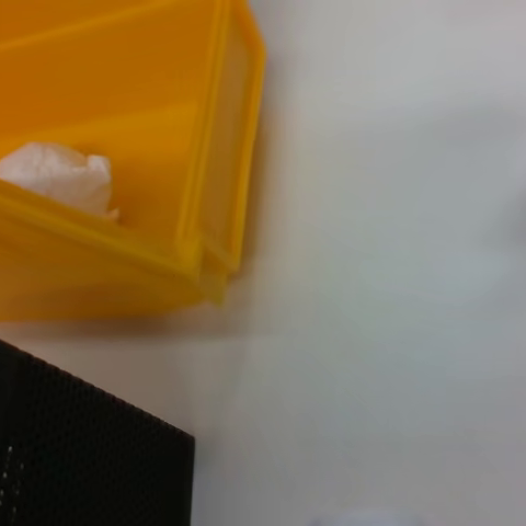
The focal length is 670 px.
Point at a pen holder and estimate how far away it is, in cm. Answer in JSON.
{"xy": [24, 438], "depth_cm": 16.2}
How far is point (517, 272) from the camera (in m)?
0.228
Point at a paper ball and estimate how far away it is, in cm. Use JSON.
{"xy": [57, 178], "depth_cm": 28.3}
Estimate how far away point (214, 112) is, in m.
0.238
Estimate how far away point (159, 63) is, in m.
0.299
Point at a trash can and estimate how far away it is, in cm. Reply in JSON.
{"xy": [208, 166], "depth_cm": 23.0}
